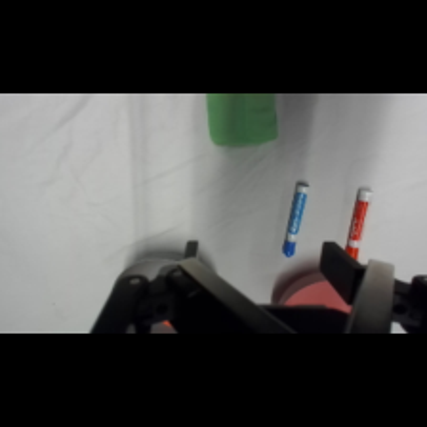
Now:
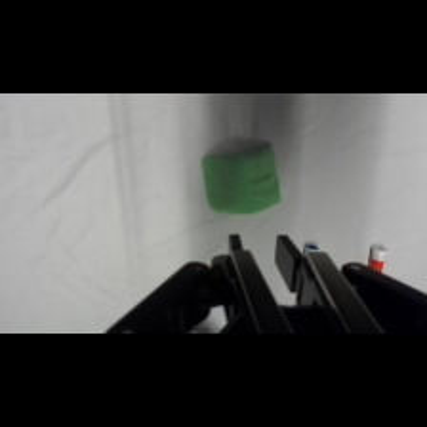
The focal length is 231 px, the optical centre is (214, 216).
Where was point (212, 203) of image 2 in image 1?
[214, 134]
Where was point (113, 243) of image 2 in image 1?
[121, 170]
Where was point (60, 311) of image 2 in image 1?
[68, 235]
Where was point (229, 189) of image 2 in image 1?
[231, 119]
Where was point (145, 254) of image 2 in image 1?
[150, 183]
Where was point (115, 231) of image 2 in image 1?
[123, 159]
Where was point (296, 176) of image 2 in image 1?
[294, 114]
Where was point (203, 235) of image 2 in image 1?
[203, 167]
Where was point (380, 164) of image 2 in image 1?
[373, 107]
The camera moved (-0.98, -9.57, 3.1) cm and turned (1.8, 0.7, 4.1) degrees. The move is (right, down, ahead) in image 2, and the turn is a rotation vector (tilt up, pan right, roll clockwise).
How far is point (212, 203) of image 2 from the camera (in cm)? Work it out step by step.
Same point in image 1: (214, 134)
Lens distortion: small
Corrected for the turn = (214, 134) rotated by (-1.8, -0.7, -4.1) degrees = (206, 142)
Disparity in y = 142 - 203 = -61 px
Pixels from centre = 142 - 216 = -74 px
Depth = (focal length * move down - pixels from centre * move ahead) / disparity = (231 * (-9.57) - (-74) * 3.1) / (-61) = (-2210.67 - (-229.4)) / (-61) = -1981.27 / (-61) = 32.5 cm
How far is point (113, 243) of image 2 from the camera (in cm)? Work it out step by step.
Same point in image 1: (121, 170)
Lens distortion: small
Corrected for the turn = (121, 170) rotated by (-1.8, -0.7, -4.1) degrees = (115, 184)
Disparity in y = 184 - 243 = -59 px
Pixels from centre = 184 - 216 = -32 px
Depth = (focal length * move down - pixels from centre * move ahead) / disparity = (231 * (-9.57) - (-32) * 3.1) / (-59) = (-2210.67 - (-99.2)) / (-59) = -2111.47 / (-59) = 35.8 cm
